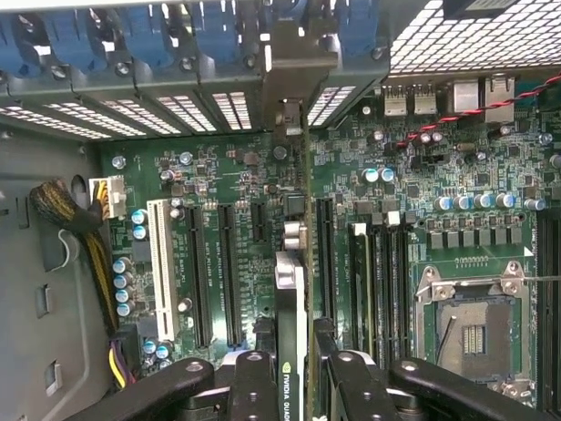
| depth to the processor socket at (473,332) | 235 millimeters |
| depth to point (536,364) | 239 millimeters |
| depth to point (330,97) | 146 millimeters |
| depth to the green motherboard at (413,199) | 230 millimeters |
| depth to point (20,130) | 157 millimeters |
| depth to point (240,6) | 106 millimeters |
